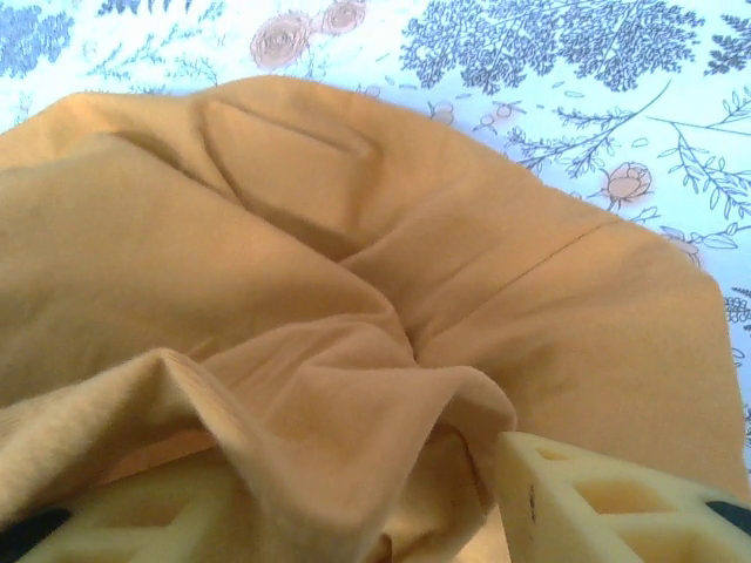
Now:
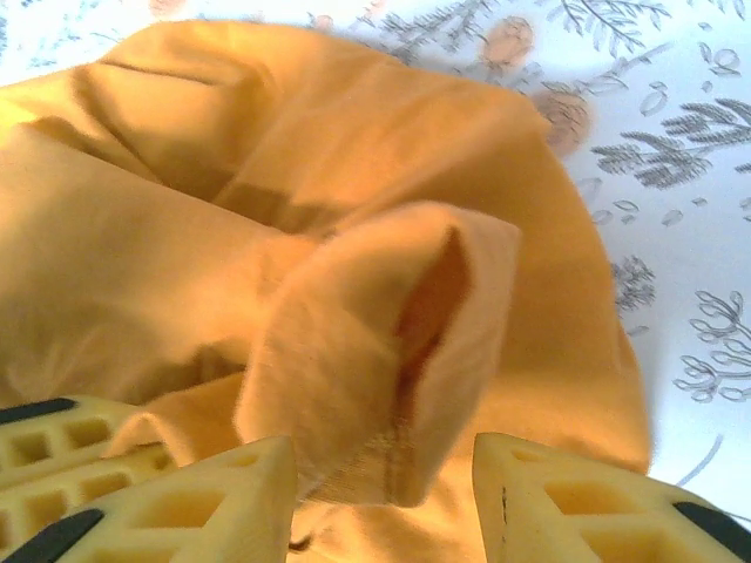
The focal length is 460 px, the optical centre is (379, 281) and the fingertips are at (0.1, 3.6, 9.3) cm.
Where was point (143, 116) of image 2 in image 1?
[263, 164]
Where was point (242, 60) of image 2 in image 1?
[366, 133]
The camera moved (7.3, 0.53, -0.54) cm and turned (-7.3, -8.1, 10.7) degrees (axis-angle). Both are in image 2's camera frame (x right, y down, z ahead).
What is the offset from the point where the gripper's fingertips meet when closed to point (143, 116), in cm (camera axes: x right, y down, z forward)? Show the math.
Same point in image 1: (263, 164)
Lens distortion: small
With the camera's turn undone = (263, 164) rotated by (7.3, 8.1, -10.7) degrees = (302, 122)
Shift in x = 302 - 143 = 159 px
Pixels from centre = 302 - 379 = -77 px
Depth = (focal length * move right - pixels from centre * move ahead) / shift = (460 * 7.3 - (-77) * (-0.54)) / 159 = (3358 - 41.58) / 159 = 3316.42 / 159 = 20.9 cm
Right of the camera = (x - centre x) * depth / focal length = (143 - 379) * 20.9 / 460 = -10.7 cm
Down from the camera = (y - centre y) * depth / focal length = (116 - 281) * 20.9 / 460 = -7.5 cm
From the fingertips = (right, down, depth) - fingertips = (-10.7, -7.5, 20.9) - (0.1, 3.6, 9.3) = (-10.8, -11.1, 11.6) cm
Is that point where the fingertips would close? no
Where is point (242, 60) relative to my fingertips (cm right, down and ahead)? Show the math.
Same point in image 1: (366, 133)
Lens distortion: small
With the camera's turn undone = (366, 133) rotated by (7.3, 8.1, -10.7) degrees = (397, 64)
Shift in x = 397 - 242 = 155 px
Pixels from centre = 397 - 379 = 18 px
Depth = (focal length * move right - pixels from centre * move ahead) / shift = (460 * 7.3 - 18 * (-0.54)) / 155 = (3358 - (-9.72)) / 155 = 3367.72 / 155 = 21.7 cm
Right of the camera = (x - centre x) * depth / focal length = (242 - 379) * 21.7 / 460 = -6.5 cm
Down from the camera = (y - centre y) * depth / focal length = (60 - 281) * 21.7 / 460 = -10.4 cm
From the fingertips = (right, down, depth) - fingertips = (-6.5, -10.4, 21.7) - (0.1, 3.6, 9.3) = (-6.6, -14.0, 12.4) cm
Is that point where the fingertips would close? no
